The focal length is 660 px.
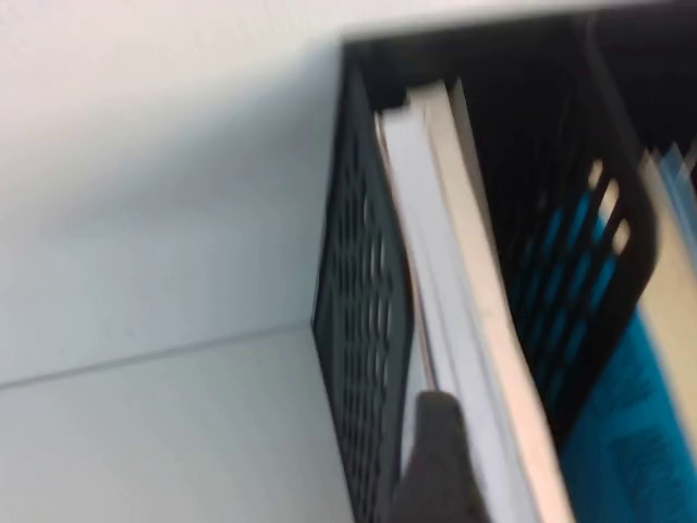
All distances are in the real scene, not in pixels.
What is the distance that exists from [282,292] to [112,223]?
149 millimetres

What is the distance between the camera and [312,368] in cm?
49.1

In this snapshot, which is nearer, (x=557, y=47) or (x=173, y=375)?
(x=557, y=47)

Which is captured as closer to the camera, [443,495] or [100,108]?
[443,495]

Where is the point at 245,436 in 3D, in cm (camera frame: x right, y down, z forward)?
(-6.9, 11.7, 46.2)

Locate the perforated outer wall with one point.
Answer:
(365,327)

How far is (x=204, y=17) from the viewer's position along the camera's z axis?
246mm

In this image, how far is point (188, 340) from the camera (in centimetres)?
48.3

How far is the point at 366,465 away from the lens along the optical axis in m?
0.39

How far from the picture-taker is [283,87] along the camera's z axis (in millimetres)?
282

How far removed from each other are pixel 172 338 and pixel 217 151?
0.676 feet

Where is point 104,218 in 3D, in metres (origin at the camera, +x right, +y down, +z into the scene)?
(-0.118, -0.026, 0.326)

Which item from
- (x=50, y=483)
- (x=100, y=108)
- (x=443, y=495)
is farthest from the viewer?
(x=50, y=483)

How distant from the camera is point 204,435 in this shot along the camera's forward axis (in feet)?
1.51

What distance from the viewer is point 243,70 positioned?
0.27 meters

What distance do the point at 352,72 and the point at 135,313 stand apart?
0.23 metres

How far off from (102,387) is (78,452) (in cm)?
4.6

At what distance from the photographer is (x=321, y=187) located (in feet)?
1.19
